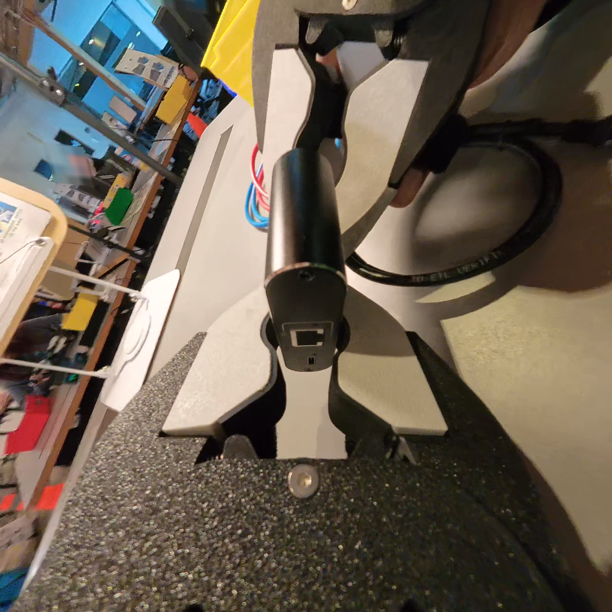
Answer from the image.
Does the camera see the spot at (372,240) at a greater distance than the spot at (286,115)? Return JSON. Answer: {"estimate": true}
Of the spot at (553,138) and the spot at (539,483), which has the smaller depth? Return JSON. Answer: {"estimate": "spot at (539,483)"}
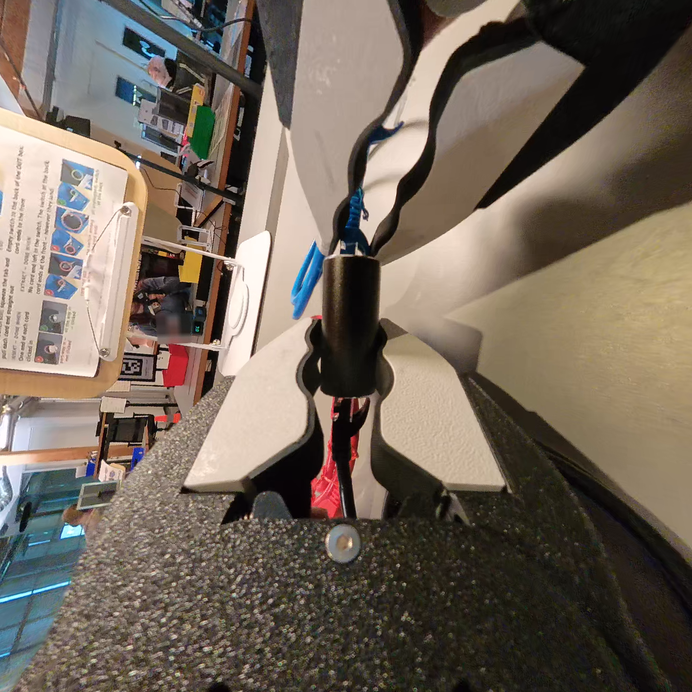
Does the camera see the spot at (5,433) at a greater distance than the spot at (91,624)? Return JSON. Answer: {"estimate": true}
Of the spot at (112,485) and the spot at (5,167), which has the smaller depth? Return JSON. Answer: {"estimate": "spot at (5,167)"}
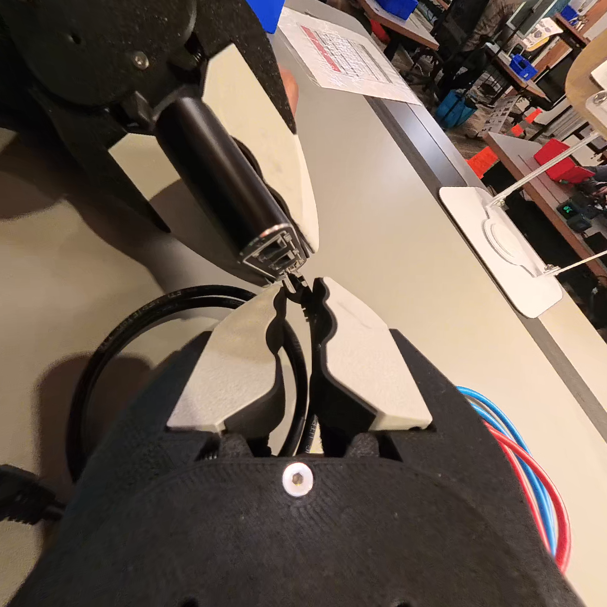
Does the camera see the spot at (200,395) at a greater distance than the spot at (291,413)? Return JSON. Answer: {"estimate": false}
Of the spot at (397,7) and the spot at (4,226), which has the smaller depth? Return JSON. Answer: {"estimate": "spot at (4,226)"}
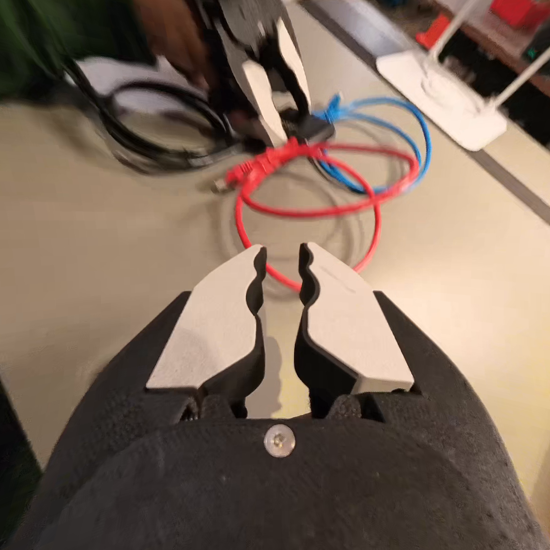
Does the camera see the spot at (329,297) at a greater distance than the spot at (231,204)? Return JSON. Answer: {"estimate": false}
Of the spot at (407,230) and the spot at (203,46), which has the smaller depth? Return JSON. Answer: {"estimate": "spot at (203,46)"}
